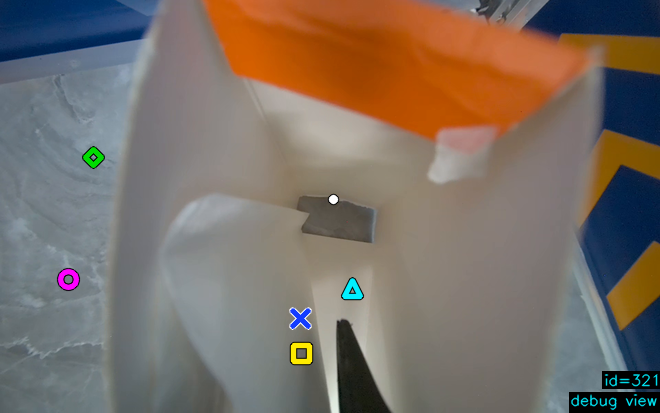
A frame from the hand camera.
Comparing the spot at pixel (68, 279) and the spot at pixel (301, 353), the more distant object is the spot at pixel (68, 279).
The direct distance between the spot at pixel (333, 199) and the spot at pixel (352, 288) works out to 5.3 centimeters.
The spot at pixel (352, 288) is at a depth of 14.2 centimeters.
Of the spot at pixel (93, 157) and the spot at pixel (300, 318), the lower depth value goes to the spot at pixel (300, 318).
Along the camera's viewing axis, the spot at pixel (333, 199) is 15.0 centimeters out.
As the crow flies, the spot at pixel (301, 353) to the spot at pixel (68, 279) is 16.1 centimeters.
